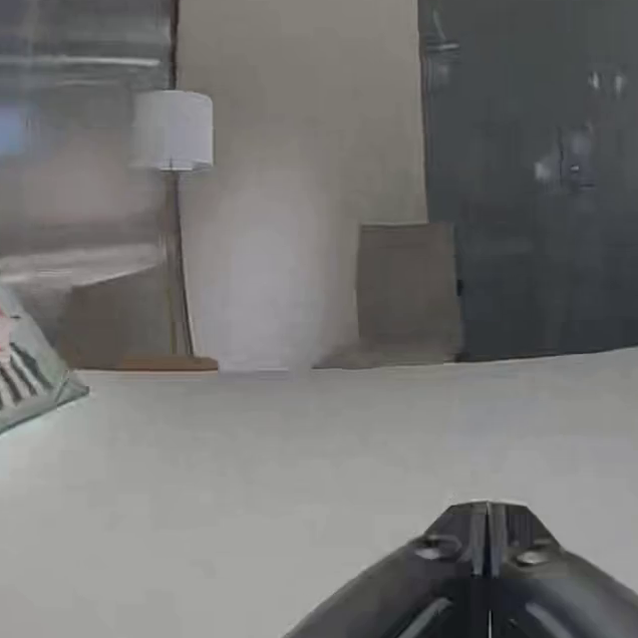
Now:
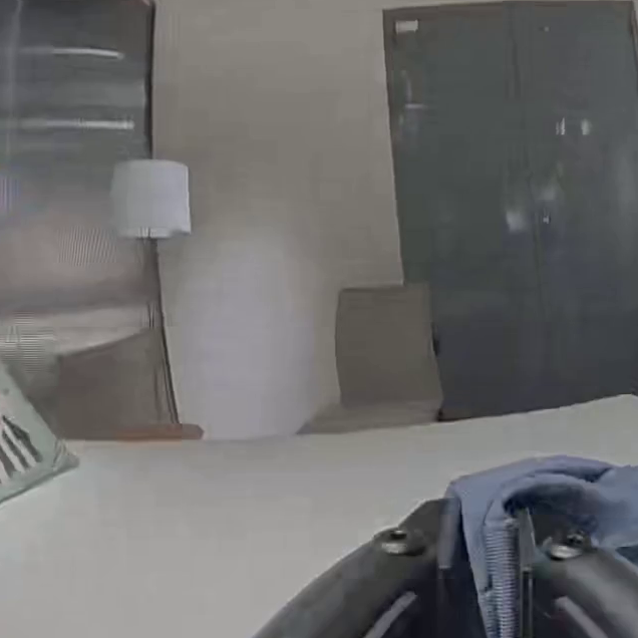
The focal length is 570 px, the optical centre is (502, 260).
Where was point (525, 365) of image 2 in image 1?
[546, 315]
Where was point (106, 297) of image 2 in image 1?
[125, 231]
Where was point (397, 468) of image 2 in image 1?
[417, 408]
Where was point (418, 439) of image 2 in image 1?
[436, 381]
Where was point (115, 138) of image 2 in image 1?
[139, 75]
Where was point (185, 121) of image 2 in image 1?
[210, 58]
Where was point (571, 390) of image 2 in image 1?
[591, 343]
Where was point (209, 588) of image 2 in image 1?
[214, 524]
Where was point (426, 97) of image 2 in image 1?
[458, 39]
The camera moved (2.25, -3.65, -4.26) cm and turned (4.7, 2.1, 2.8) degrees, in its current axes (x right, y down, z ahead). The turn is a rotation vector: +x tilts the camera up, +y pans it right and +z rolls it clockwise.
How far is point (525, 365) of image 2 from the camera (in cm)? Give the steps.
Match in image 1: (546, 315)
Lens distortion: small
Without the rotation = (546, 315) rotated by (-4.7, -2.1, -2.8) degrees = (529, 361)
Shift in x = 529 − 525 = 4 px, too small to triangulate
Depth by eye ≈ 305.0 cm
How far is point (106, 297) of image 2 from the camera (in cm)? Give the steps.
Match in image 1: (125, 231)
Lens distortion: too large to triangulate
Depth by eye ≈ 221.7 cm
